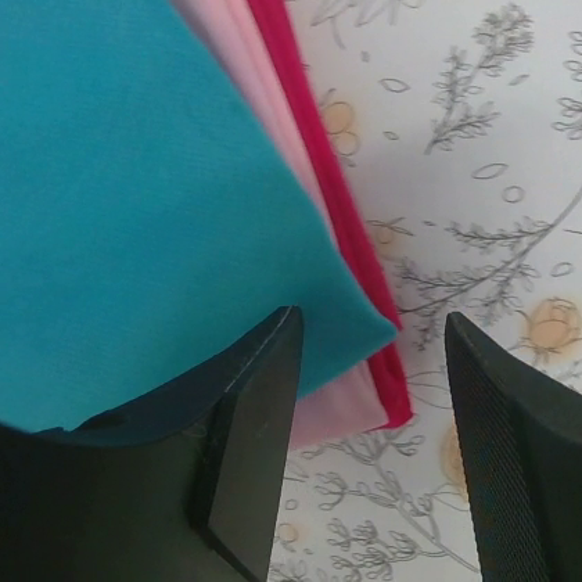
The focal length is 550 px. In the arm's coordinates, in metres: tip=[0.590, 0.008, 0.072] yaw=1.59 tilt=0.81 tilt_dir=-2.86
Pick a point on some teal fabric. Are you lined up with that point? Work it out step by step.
Teal fabric: pixel (128, 222)
Spot straight below the gripper: (379, 312)
Gap right in the image ≈ -0.075 m
Gap up in the image ≈ 0.026 m
Image right, in the arm's axes = (cos(yaw), sin(yaw)) = (cos(1.59), sin(1.59)) = (-0.019, 1.000)
Image up, in the arm's axes = (-sin(yaw), cos(yaw)) = (-1.000, -0.019)
Move = gap right · image right + gap up · image up = -0.075 · (-0.019, 1.000) + 0.026 · (-1.000, -0.019) = (-0.025, -0.075) m
New position = tip + move = (0.590, 0.008) + (-0.025, -0.075) = (0.565, -0.067) m
Length of the move = √((-0.025)² + (-0.075)²) = 0.079 m
Lined up (within 0.02 m)? 0.079 ≥ 0.02, so no
